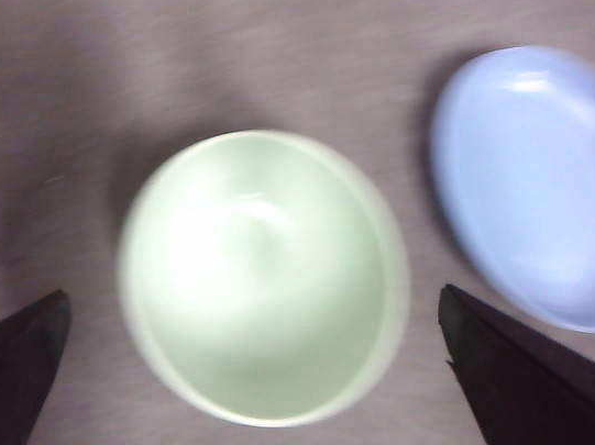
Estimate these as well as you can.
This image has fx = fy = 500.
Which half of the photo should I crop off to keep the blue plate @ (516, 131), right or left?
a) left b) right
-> a) left
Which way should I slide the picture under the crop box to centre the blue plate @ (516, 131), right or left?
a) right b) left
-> b) left
